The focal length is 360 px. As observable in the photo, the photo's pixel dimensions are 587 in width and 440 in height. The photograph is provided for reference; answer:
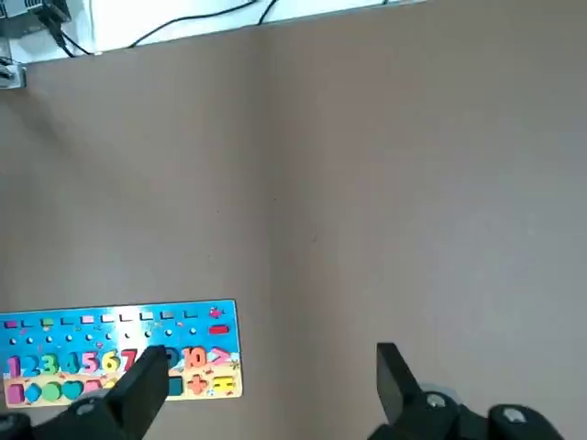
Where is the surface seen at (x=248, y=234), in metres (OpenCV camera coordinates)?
(-0.083, 0.022, 0.633)

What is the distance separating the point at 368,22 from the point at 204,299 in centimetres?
56.3

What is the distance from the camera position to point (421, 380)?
0.620 metres

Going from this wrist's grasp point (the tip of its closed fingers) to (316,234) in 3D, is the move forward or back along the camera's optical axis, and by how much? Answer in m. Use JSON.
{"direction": "forward", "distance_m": 0.470}

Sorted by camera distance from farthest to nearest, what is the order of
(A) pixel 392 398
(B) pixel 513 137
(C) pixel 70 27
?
(C) pixel 70 27
(B) pixel 513 137
(A) pixel 392 398

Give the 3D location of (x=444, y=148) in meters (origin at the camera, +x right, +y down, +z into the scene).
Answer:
(0.256, -0.126, 0.606)

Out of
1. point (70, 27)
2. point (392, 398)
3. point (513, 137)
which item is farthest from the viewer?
point (70, 27)

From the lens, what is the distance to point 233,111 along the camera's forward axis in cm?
62.6

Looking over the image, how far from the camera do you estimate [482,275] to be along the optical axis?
0.609m

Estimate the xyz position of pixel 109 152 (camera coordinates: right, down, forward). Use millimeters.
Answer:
(-337, -126, 642)

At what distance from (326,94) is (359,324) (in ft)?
1.335

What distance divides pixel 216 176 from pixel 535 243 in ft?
1.844

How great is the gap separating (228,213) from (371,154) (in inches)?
10.67

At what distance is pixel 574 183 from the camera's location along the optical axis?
1.951 ft

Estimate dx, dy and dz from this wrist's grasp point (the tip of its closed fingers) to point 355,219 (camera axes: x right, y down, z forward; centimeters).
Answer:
(11.4, -5.8, 46.5)

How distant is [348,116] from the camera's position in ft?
2.013

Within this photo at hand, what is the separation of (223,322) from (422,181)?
429 millimetres

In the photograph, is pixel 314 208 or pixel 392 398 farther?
pixel 314 208

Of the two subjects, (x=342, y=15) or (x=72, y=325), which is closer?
(x=342, y=15)

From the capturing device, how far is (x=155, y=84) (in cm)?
63.2

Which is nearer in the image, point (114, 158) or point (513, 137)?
point (513, 137)

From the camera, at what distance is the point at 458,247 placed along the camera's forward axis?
2.003 feet

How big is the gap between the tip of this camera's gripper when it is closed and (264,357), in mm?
520

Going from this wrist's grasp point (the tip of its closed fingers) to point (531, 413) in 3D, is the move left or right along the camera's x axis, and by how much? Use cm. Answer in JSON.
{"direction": "right", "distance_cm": 6.8}

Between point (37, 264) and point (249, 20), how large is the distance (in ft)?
1.937

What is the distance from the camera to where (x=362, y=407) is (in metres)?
0.629

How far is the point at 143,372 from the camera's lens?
117 mm
